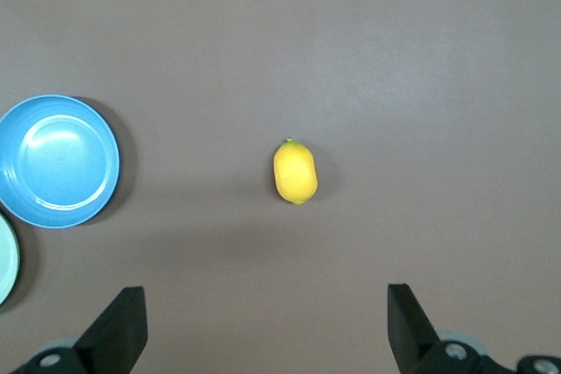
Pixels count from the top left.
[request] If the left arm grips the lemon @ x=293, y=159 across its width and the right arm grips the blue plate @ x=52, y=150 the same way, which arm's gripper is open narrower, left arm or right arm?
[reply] Left arm
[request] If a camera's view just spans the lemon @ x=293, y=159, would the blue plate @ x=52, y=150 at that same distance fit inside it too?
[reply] No
